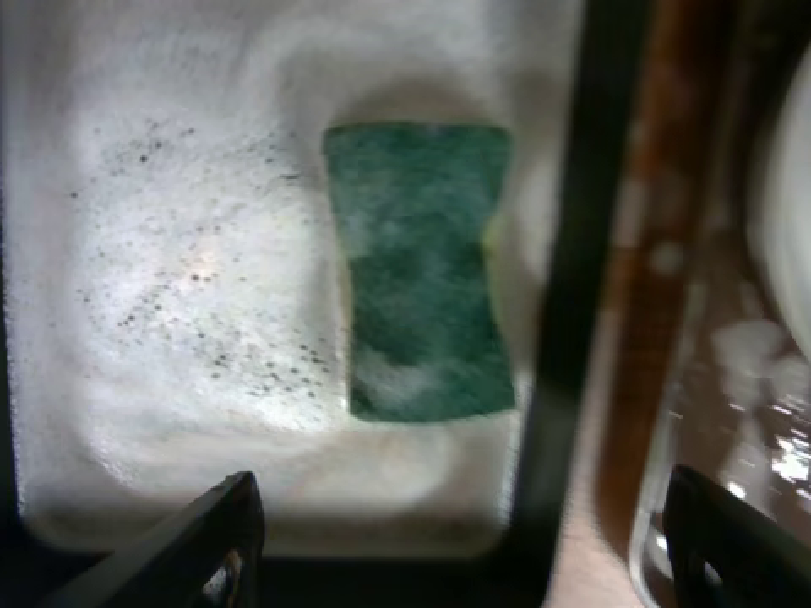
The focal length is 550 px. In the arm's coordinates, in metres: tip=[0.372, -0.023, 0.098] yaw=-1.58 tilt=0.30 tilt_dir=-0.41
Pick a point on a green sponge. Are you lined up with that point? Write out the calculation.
Green sponge: at (416, 171)
Going straight down, the gripper lands at: (437, 370)
Gap right in the image ~ -0.007 m
Gap up in the image ~ 0.059 m
Image right, in the arm's axes = (cos(yaw), sin(yaw)) = (cos(-1.58), sin(-1.58)) = (-0.009, -1.000)
Image up, in the arm's axes = (-sin(yaw), cos(yaw)) = (1.000, -0.009)
Move = gap right * image right + gap up * image up = -0.007 * (-0.009, -1.000) + 0.059 * (1.000, -0.009) = (0.059, 0.006) m
Target = tip + move = (0.372, -0.023) + (0.059, 0.006) = (0.431, -0.017) m
Distance to move = sqrt(0.059**2 + 0.006**2) = 0.059 m
Lined up (within 0.02 m)? 0.059 >= 0.02, so no
